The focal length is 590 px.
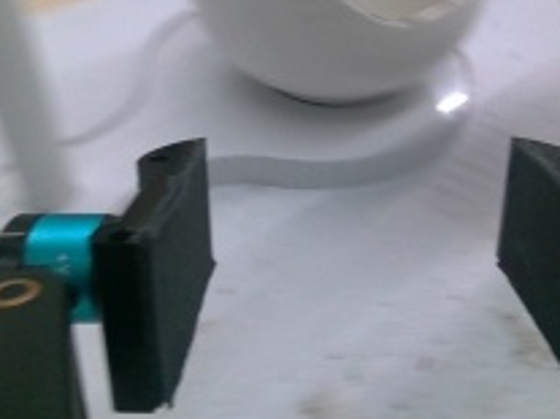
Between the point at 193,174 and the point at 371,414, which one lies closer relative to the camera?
the point at 193,174

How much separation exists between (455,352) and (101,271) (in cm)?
14.8

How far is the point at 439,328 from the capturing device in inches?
7.91

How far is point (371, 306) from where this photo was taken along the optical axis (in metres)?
0.21

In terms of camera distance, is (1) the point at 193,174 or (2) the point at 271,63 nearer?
(1) the point at 193,174

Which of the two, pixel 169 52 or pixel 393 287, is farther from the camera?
pixel 169 52

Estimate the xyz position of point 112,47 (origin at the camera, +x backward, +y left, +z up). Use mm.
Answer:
(-334, 96, 93)

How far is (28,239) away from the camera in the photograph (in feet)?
0.27

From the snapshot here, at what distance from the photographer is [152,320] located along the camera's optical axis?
79 mm

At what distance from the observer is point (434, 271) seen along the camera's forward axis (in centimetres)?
21.9

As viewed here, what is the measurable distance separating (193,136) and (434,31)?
108mm

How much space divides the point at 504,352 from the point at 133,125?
0.569ft

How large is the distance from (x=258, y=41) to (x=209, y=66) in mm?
68

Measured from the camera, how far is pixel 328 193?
248 millimetres

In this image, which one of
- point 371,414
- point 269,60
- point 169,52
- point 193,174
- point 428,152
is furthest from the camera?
point 169,52

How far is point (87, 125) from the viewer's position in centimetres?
27.3

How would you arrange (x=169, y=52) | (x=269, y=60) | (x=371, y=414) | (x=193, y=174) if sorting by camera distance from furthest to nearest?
1. (x=169, y=52)
2. (x=269, y=60)
3. (x=371, y=414)
4. (x=193, y=174)

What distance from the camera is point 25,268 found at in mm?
78

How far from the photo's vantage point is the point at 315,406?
0.18 meters

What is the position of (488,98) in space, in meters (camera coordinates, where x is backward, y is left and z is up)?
(-0.308, -0.112, 0.060)

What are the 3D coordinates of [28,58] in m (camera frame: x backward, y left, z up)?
(-0.183, 0.078, 0.047)

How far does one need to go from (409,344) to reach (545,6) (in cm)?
31.5

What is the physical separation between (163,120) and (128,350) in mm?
192
